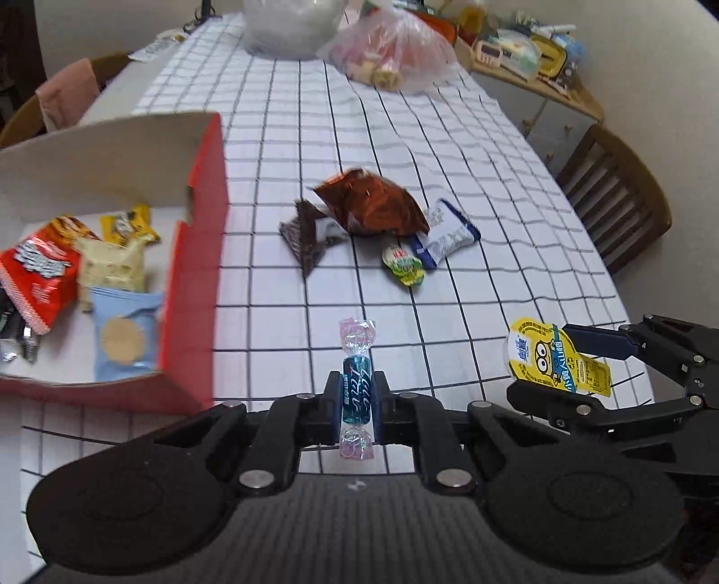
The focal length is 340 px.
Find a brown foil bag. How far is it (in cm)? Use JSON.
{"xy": [365, 203], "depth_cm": 27.5}
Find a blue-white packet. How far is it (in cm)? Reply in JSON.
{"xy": [126, 321], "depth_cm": 19.4}
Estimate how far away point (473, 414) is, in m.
0.088
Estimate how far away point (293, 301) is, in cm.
27.3
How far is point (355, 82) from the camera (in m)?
0.500
